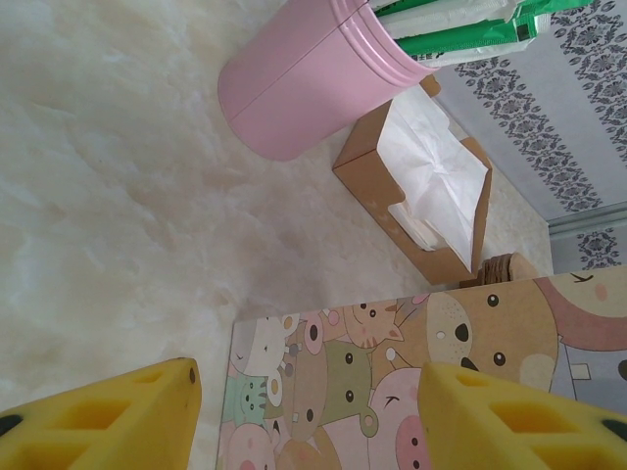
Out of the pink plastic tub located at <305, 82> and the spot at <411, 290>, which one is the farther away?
the spot at <411, 290>
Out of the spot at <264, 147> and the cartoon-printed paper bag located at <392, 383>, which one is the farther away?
the spot at <264, 147>
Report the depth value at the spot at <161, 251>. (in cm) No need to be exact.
27 centimeters
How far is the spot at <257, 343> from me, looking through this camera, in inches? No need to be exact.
10 inches
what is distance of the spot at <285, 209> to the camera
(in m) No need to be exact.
0.35 meters
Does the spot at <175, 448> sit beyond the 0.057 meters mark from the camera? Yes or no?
yes
